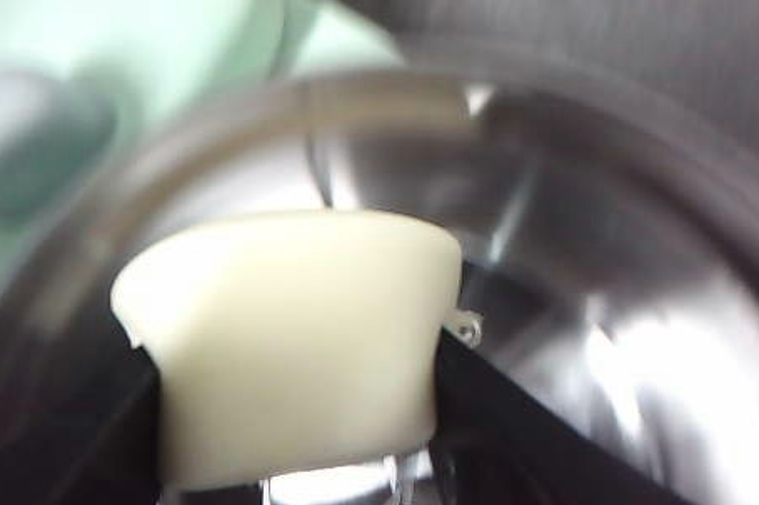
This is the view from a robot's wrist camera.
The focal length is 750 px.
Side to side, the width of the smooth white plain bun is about 4.5 cm.
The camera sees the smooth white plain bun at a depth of 10.2 cm.
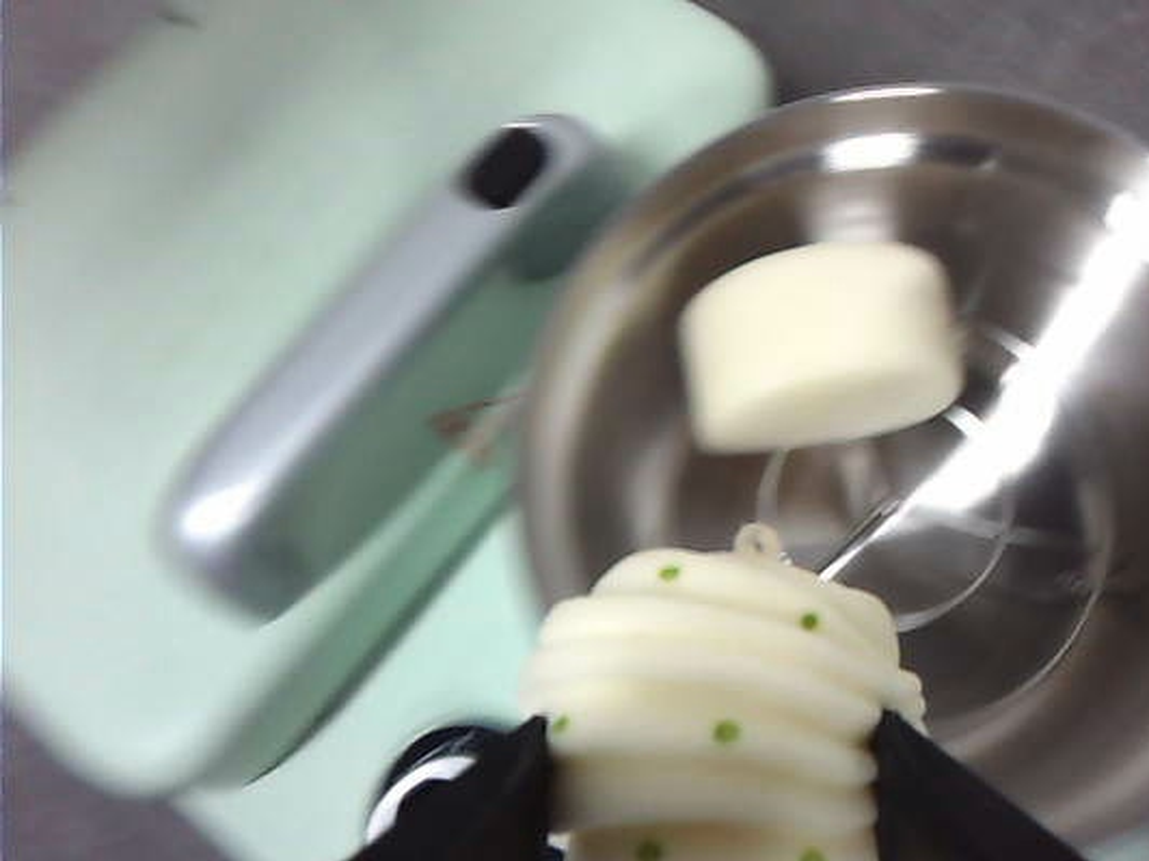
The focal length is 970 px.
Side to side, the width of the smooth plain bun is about 4.5 cm.
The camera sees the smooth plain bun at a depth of 20.9 cm.
